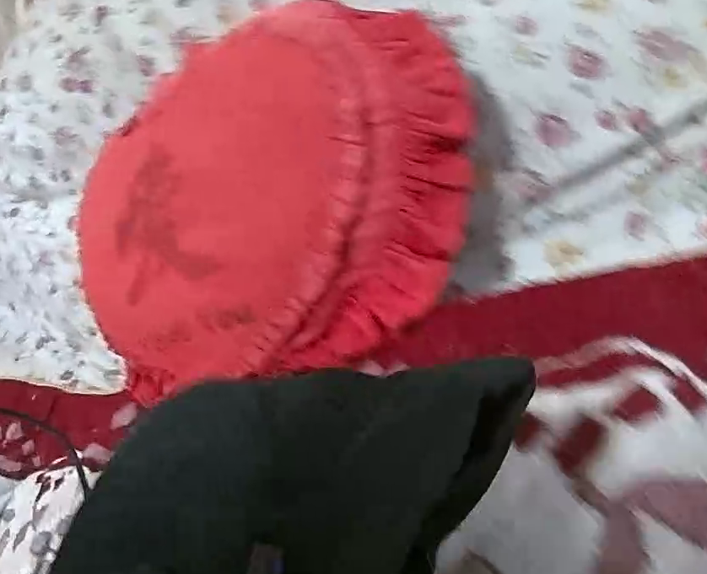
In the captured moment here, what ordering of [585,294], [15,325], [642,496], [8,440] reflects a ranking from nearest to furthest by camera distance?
1. [642,496]
2. [585,294]
3. [8,440]
4. [15,325]

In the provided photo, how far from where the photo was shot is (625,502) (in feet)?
0.54

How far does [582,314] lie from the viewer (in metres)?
0.28

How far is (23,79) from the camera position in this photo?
60.3 centimetres

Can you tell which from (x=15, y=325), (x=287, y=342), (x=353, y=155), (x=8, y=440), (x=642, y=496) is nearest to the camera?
(x=642, y=496)

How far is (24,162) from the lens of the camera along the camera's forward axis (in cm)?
66.0

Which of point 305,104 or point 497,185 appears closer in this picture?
point 305,104

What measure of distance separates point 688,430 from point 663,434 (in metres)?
0.01

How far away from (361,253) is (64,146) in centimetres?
51.3

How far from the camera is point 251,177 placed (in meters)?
0.36

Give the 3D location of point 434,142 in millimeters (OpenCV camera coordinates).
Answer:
(54, -100, 341)

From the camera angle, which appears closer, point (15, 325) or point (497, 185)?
point (497, 185)

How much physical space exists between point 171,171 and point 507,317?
27.4 centimetres

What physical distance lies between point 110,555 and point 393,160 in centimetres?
28.2

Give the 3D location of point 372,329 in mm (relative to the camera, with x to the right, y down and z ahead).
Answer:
(13, 28, 350)

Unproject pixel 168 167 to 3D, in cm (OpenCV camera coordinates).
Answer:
(-14.5, -10.3, 39.7)

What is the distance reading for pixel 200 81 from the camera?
15.35 inches

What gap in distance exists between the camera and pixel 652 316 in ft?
0.81

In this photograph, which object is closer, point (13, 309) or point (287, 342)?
point (287, 342)

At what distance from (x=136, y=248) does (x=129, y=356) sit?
0.361 feet

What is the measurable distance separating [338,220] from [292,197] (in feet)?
0.12

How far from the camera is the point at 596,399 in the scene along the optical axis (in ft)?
0.71

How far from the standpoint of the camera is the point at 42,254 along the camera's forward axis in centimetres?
68.4
